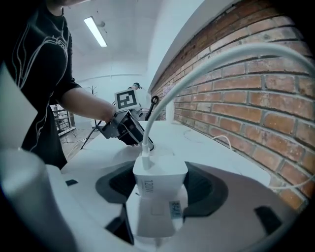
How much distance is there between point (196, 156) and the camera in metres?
0.225

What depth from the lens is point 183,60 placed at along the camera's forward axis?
0.534 metres

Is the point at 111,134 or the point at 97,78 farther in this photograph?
the point at 97,78

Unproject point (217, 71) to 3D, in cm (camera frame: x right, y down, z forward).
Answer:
(30.3, -27.6, 26.3)

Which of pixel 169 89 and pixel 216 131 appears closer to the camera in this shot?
pixel 216 131

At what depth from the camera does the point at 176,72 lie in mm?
694

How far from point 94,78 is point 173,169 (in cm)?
368.4

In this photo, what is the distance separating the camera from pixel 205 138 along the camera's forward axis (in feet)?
1.176

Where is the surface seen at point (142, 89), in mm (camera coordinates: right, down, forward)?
(-550, -1367, 2644)

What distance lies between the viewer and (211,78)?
12.25 inches

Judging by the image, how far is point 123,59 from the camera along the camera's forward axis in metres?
2.153

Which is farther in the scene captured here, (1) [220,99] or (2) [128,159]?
(1) [220,99]

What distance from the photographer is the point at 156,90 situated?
68.48 inches

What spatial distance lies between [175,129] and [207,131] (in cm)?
20.6

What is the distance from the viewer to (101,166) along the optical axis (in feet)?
0.539

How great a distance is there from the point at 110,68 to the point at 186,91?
3213 mm

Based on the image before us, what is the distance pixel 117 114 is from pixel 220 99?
1.415 ft
